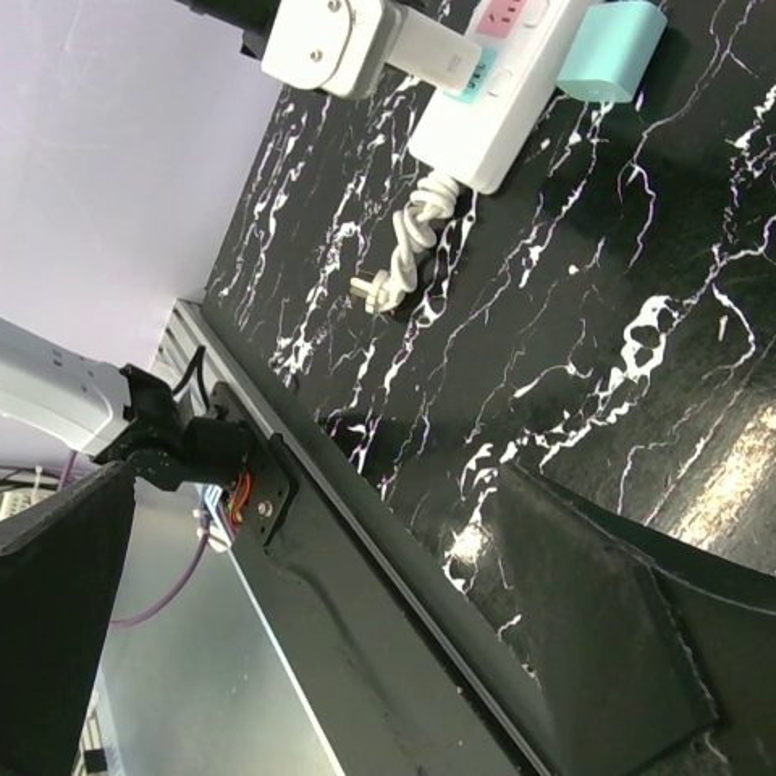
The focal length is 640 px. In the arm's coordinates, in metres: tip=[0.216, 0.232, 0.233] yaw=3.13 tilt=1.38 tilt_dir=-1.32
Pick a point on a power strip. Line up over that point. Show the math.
Power strip: at (469, 136)
Where the gripper would land: (723, 549)
Error right in the image ≈ -0.075 m
Error up in the image ≈ 0.265 m
Image right, in the arm's axes = (cos(yaw), sin(yaw)) = (cos(3.13), sin(3.13)) = (-1.000, 0.012)
Image up, in the arm's axes = (-sin(yaw), cos(yaw)) = (-0.012, -1.000)
Move = error right × image right + error up × image up = -0.075 × (-1.000, 0.012) + 0.265 × (-0.012, -1.000) = (0.072, -0.266) m
New position = tip + move = (0.216, 0.232) + (0.072, -0.266) = (0.288, -0.034) m
Distance to move = √(0.072² + (-0.266)²) = 0.276 m
Lined up to begin with (within 0.02 m)? 0.276 ≥ 0.02, so no
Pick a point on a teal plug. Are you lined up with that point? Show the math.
Teal plug: at (616, 39)
Where the gripper would land: (723, 549)
Error right in the image ≈ 0.022 m, after correcting for the viewing angle (in raw pixels, the point is left of the landing spot)
Error up in the image ≈ 0.257 m
Image right, in the arm's axes = (cos(yaw), sin(yaw)) = (cos(3.13), sin(3.13)) = (-1.000, 0.012)
Image up, in the arm's axes = (-sin(yaw), cos(yaw)) = (-0.012, -1.000)
Move = error right × image right + error up × image up = 0.022 × (-1.000, 0.012) + 0.257 × (-0.012, -1.000) = (-0.025, -0.257) m
New position = tip + move = (0.216, 0.232) + (-0.025, -0.257) = (0.191, -0.025) m
Distance to move = √((-0.025)² + (-0.257)²) = 0.258 m
Lined up (within 0.02 m)? 0.258 ≥ 0.02, so no
